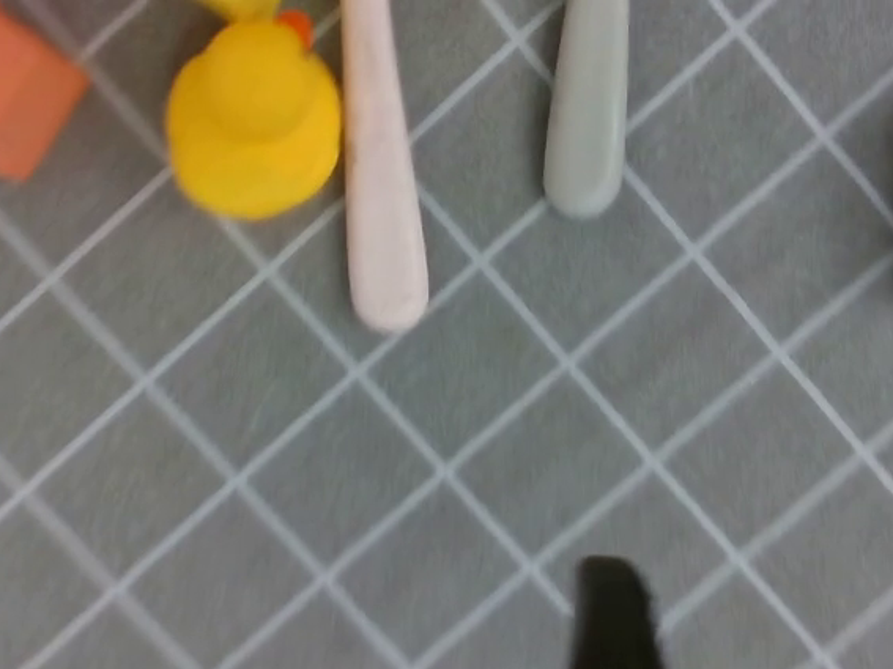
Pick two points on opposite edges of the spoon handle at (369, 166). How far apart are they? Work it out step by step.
Actual size ≈ 2.1 cm
Endpoints: (345, 168), (414, 163)
Apparent size = √((414 - 345)² + (168 - 163)²) = 69 px
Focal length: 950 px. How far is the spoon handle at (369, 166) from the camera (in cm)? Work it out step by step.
Depth = focal length · actual size / apparent size = 950 · 2.1 / 69 = 28.9 cm
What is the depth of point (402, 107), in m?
0.29
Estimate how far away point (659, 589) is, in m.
0.30
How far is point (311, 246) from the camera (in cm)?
29.9
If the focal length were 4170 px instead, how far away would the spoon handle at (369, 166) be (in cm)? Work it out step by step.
Depth = focal length · actual size / apparent size = 4170 · 2.1 / 69 = 126.9 cm
